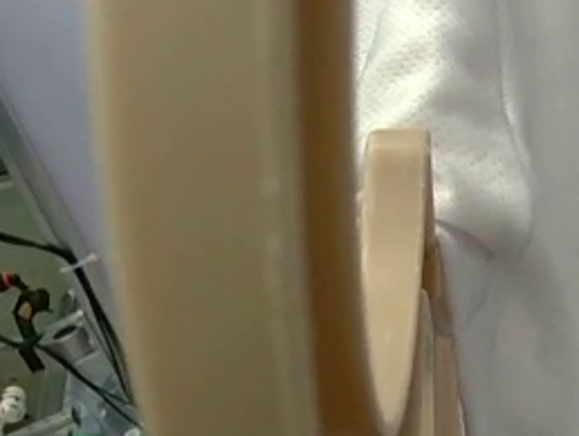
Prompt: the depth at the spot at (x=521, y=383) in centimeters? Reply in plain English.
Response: The spot at (x=521, y=383) lies at roughly 15.9 cm from the camera.

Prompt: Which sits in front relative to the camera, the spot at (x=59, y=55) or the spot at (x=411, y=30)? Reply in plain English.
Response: Between the spot at (x=59, y=55) and the spot at (x=411, y=30), the one that comes first in depth is the spot at (x=411, y=30).

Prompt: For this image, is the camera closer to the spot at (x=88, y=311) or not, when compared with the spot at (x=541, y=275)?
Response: no

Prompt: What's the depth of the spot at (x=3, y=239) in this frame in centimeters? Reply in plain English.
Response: The distance between the lens and the spot at (x=3, y=239) is 94.8 cm.

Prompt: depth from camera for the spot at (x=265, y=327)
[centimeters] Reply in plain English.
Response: The camera depth at the spot at (x=265, y=327) is 5.0 cm.

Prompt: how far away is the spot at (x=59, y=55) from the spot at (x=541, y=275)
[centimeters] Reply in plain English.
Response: The straight-line distance between the spot at (x=541, y=275) and the spot at (x=59, y=55) is 82.2 cm.

